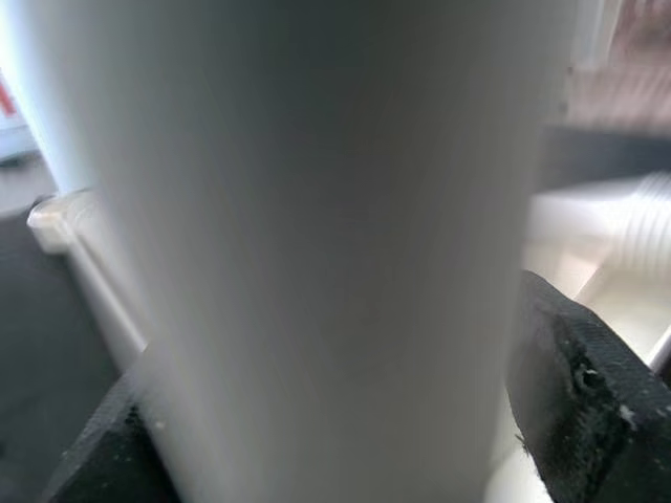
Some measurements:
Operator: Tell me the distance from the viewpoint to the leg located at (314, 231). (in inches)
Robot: Its depth is about 3.2in.
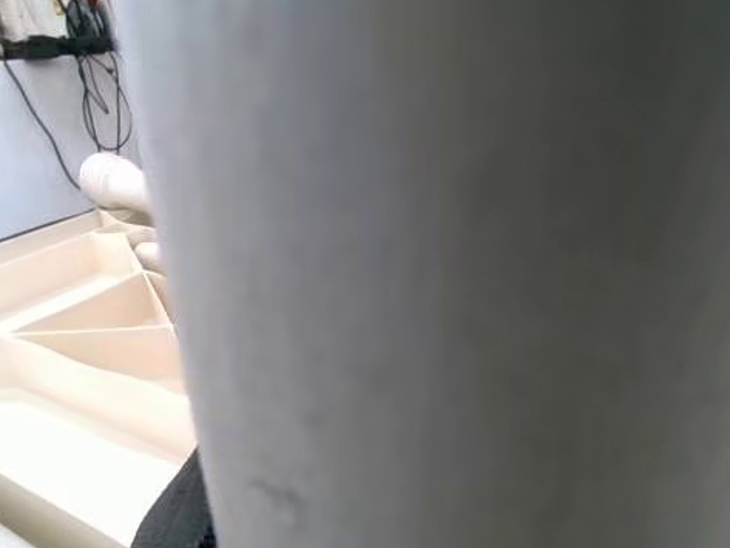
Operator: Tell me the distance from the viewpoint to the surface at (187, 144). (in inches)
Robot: Its depth is about 2.0in.
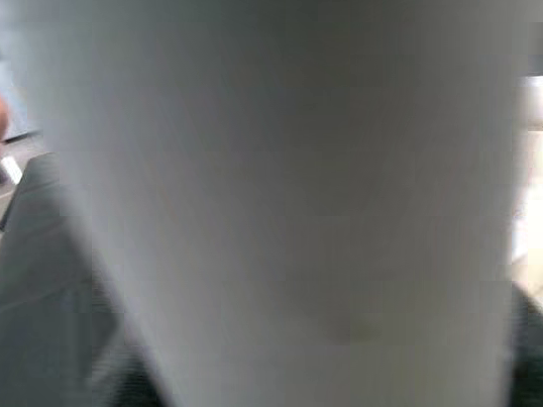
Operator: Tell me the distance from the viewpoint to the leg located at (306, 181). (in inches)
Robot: Its depth is about 1.8in.
